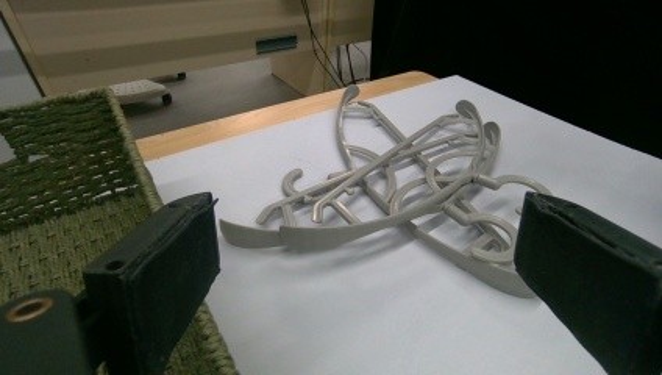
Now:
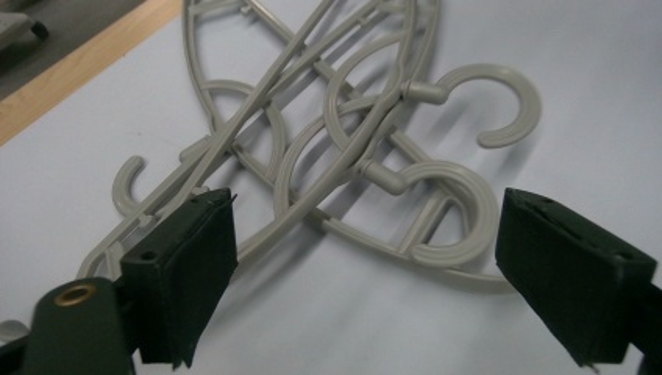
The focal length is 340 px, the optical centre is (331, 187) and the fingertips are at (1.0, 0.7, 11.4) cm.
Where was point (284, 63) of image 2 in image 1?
[400, 149]
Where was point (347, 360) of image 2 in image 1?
[419, 303]
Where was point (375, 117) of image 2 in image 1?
[457, 184]
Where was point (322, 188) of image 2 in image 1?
[421, 209]
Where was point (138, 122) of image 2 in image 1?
[300, 153]
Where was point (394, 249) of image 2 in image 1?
[457, 253]
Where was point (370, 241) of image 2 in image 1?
[444, 245]
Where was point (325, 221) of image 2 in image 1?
[417, 229]
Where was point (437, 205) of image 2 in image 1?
[486, 240]
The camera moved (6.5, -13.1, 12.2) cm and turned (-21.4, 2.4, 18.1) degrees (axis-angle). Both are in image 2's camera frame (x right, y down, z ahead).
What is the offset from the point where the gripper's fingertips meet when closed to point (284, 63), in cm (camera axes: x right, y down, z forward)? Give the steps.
Match in image 1: (400, 149)
Lens distortion: small
Corrected for the turn = (400, 149) rotated by (21.4, -2.4, -18.1) degrees = (355, -10)
Shift in y = -10 - 63 = -73 px
Pixels from centre = -10 - 187 = -197 px
Depth = (focal length × move down - pixels from centre × move ahead) / shift = (340 × (-13.1) - (-197) × 12.2) / (-73) = (-4454 - (-2403.4)) / (-73) = -2050.6 / (-73) = 28.1 cm
Right of the camera = (x - centre x) × depth / focal length = (284 - 331) × 28.1 / 340 = -3.9 cm
Down from the camera = (y - centre y) × depth / focal length = (63 - 187) × 28.1 / 340 = -10.2 cm
Offset = (right, down, depth) - fingertips = (-3.9, -10.2, 28.1) - (1.0, 0.7, 11.4) = (-4.9, -10.9, 16.7) cm
If I closed now, would that point be between the fingertips? no
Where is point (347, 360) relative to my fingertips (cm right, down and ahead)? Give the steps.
Match in image 1: (419, 303)
Lens distortion: small
Corrected for the turn = (419, 303) rotated by (21.4, -2.4, -18.1) degrees = (411, 144)
Shift in y = 144 - 360 = -216 px
Pixels from centre = 144 - 187 = -43 px
Depth = (focal length × move down - pixels from centre × move ahead) / shift = (340 × (-13.1) - (-43) × 12.2) / (-216) = (-4454 - (-524.6)) / (-216) = -3929.4 / (-216) = 18.2 cm
Right of the camera = (x - centre x) × depth / focal length = (347 - 331) × 18.2 / 340 = 0.9 cm
Down from the camera = (y - centre y) × depth / focal length = (360 - 187) × 18.2 / 340 = 9.3 cm
Offset = (right, down, depth) - fingertips = (0.9, 9.3, 18.2) - (1.0, 0.7, 11.4) = (-0.1, 8.6, 6.8) cm
If I closed now, would that point be between the fingertips? no
